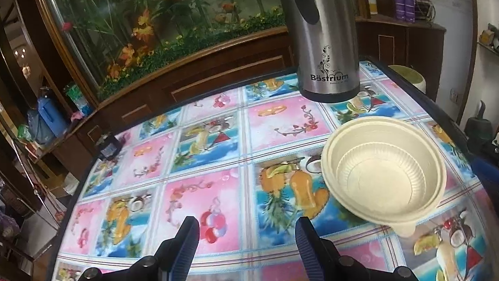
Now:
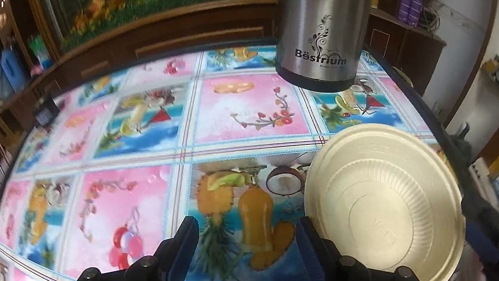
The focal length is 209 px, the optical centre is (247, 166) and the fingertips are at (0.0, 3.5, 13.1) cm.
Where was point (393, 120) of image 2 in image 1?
[393, 111]
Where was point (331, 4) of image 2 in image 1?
[327, 36]
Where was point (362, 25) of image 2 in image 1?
[354, 44]
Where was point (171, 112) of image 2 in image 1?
[229, 134]
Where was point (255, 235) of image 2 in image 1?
[303, 199]
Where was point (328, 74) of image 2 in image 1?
[338, 88]
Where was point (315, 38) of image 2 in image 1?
[322, 64]
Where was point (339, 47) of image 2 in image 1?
[341, 66]
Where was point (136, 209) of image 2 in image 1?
[216, 198]
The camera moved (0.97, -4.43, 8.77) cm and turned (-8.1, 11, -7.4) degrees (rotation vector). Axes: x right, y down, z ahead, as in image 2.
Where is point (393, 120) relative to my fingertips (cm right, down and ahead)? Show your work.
Match in image 1: (393, 111)
Lens distortion: too large to triangulate
Depth by eye ≈ 21.9 cm
Right of the camera ≈ 19.1 cm
Down from the camera ≈ -6.0 cm
Offset = (right, down, depth) - fingertips = (19.1, -6.0, 21.9) - (0.0, 3.5, 13.1) = (19.1, -9.5, 8.8) cm
Between the fingers? no
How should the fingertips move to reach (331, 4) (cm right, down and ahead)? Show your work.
Match in image 1: (327, 36)
Lens distortion: too large to triangulate
Depth by eye ≈ 16.1 cm
Right of the camera ≈ 9.1 cm
Down from the camera ≈ -17.5 cm
Offset = (right, down, depth) - fingertips = (9.1, -17.5, 16.1) - (0.0, 3.5, 13.1) = (9.1, -21.0, 3.0) cm
Between the fingers? no
